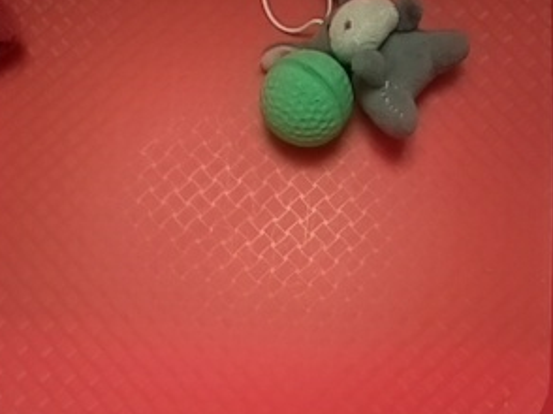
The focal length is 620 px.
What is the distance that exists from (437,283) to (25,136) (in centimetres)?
20.7

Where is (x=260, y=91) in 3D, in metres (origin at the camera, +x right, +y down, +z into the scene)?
(-0.007, -0.050, 0.282)

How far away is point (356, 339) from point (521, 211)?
0.323 feet

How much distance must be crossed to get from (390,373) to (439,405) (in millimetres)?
26

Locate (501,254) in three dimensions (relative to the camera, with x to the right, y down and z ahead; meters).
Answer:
(0.104, 0.021, 0.286)

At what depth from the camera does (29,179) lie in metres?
0.298

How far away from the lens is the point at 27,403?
271 mm

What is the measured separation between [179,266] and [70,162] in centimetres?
7.3

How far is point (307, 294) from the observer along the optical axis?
0.282 m

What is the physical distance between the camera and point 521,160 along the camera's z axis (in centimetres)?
29.7

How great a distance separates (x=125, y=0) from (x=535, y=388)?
0.881ft

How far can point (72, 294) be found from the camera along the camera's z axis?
0.283 metres

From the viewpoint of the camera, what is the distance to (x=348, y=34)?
0.901 feet

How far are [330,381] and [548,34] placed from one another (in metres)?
0.199

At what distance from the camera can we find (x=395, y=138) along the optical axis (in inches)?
11.81

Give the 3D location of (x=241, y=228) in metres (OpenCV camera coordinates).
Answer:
(-0.016, 0.010, 0.290)

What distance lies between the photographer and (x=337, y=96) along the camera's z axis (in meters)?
0.274

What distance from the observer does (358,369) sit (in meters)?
0.273
